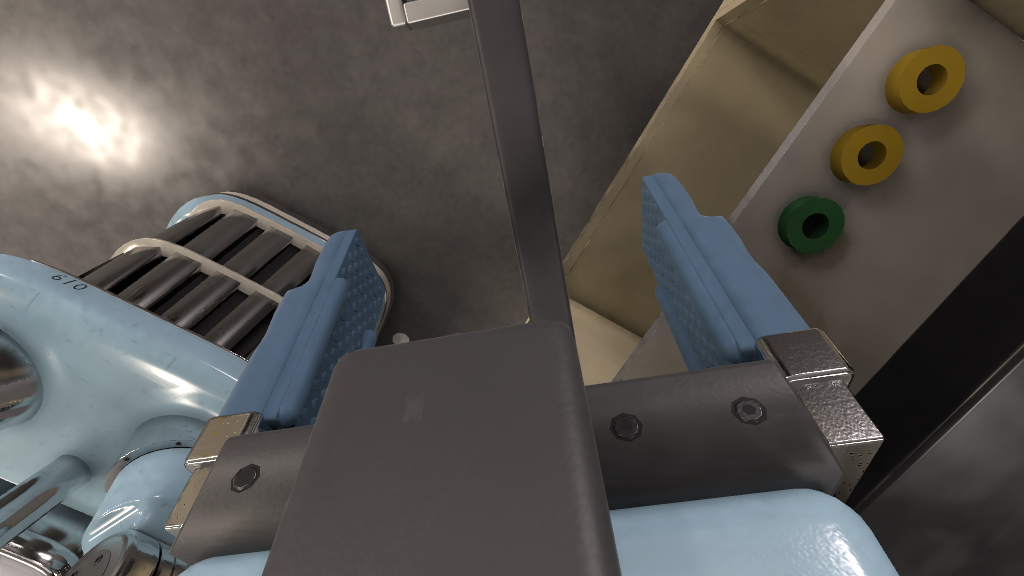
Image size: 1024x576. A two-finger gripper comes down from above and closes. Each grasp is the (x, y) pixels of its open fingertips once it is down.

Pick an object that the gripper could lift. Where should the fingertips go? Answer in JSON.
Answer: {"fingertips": [[913, 123], [924, 35]]}

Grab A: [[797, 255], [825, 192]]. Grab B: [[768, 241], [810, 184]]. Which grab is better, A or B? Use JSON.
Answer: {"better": "A", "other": "slips"}

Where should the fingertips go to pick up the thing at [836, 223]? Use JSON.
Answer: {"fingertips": [[789, 257], [824, 187]]}

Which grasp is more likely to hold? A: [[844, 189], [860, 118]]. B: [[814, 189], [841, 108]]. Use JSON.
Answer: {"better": "A", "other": "slips"}

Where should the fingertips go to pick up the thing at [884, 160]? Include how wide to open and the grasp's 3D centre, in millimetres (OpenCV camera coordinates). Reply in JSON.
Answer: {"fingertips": [[850, 192], [871, 114]], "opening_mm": 79, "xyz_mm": [365, -140, 472]}

